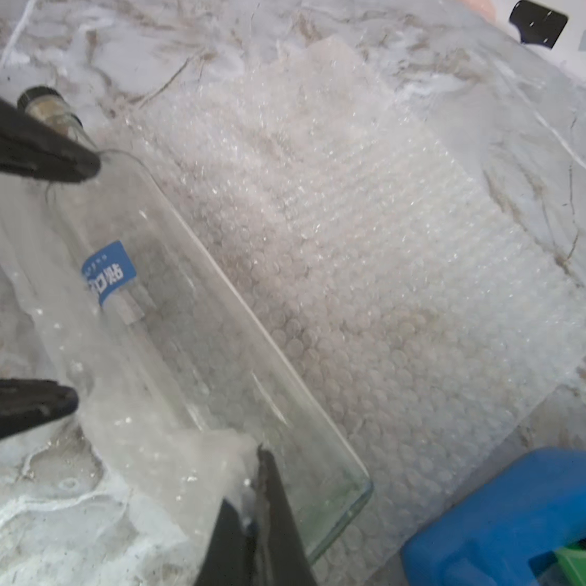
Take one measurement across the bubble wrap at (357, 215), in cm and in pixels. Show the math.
Actual size ≈ 32.0 cm
Edges: (290, 57), (468, 473)
Size in pixels = sqrt((468 - 290)^2 + (473 - 57)^2) = 452 px
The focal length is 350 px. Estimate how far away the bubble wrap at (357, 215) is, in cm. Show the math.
Distance from the camera = focal length * actual size / size in pixels = 350 * 32.0 / 452 = 24.8 cm
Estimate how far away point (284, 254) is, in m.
0.234
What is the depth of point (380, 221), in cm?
25.4
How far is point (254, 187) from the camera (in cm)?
25.5
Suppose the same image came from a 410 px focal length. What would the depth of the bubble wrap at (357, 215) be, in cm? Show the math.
Distance from the camera = focal length * actual size / size in pixels = 410 * 32.0 / 452 = 29.0 cm
